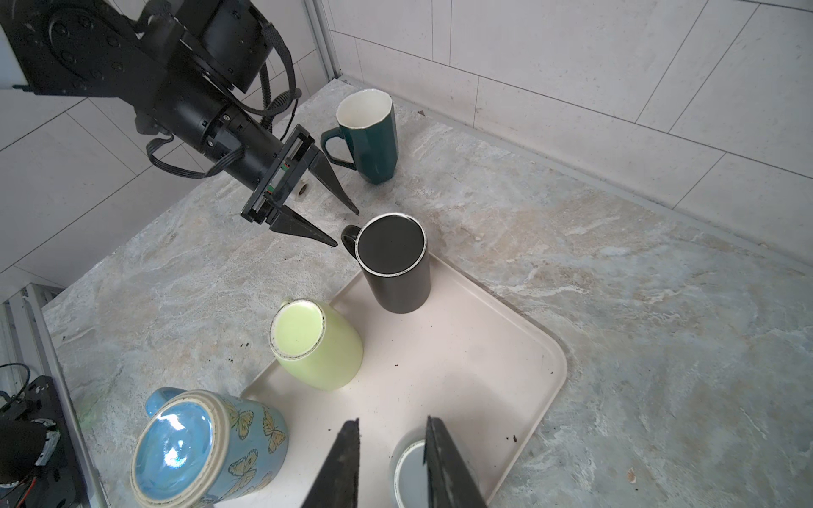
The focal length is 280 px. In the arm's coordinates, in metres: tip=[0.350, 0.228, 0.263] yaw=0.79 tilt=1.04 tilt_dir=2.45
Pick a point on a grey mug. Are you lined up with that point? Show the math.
Grey mug: pixel (409, 470)
Going straight down, the gripper lands at: (425, 458)
Offset right in the picture ≈ -0.007 m
Offset up in the picture ≈ -0.010 m
Picture right, in the arm's axes = (cos(yaw), sin(yaw)) = (cos(0.79), sin(0.79)) = (0.704, 0.710)
Picture up, in the arm's axes = (-sin(yaw), cos(yaw)) = (-0.710, 0.704)
Move = offset right · picture right + offset up · picture up = -0.007 · (0.704, 0.710) + (-0.010) · (-0.710, 0.704) = (0.002, -0.012) m
New position = tip + move = (0.350, 0.228) + (0.002, -0.012) = (0.352, 0.216) m
Length of the move = √(0.002² + (-0.012)²) = 0.012 m
Lined up (within 0.02 m)? 0.012 < 0.02, so yes
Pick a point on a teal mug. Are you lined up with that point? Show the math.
Teal mug: pixel (369, 136)
Going straight down, the gripper lands at: (425, 458)
Offset right in the picture ≈ -0.045 m
Offset up in the picture ≈ 0.362 m
Picture right, in the arm's axes = (cos(yaw), sin(yaw)) = (cos(0.79), sin(0.79)) = (0.704, 0.710)
Picture up, in the arm's axes = (-sin(yaw), cos(yaw)) = (-0.710, 0.704)
Move = offset right · picture right + offset up · picture up = -0.045 · (0.704, 0.710) + 0.362 · (-0.710, 0.704) = (-0.289, 0.223) m
New position = tip + move = (0.350, 0.228) + (-0.289, 0.223) = (0.061, 0.451) m
Length of the move = √((-0.289)² + 0.223²) = 0.365 m
Lined up (within 0.02 m)? 0.365 ≥ 0.02, so no
